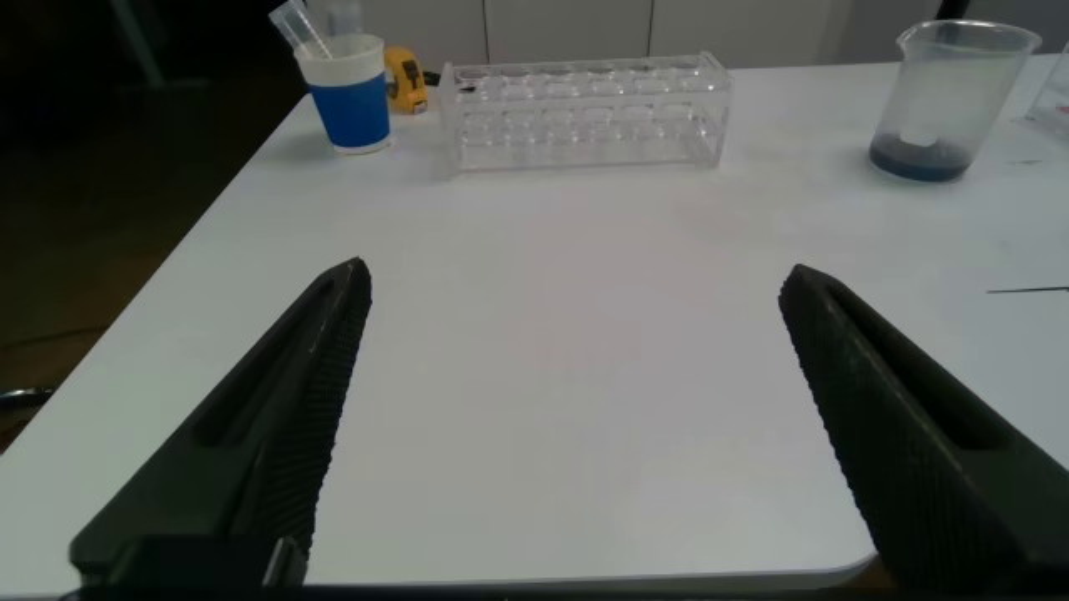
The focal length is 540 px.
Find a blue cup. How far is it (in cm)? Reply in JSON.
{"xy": [343, 77], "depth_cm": 46.5}
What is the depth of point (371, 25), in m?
1.175
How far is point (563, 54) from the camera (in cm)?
131.6
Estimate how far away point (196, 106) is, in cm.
262.8
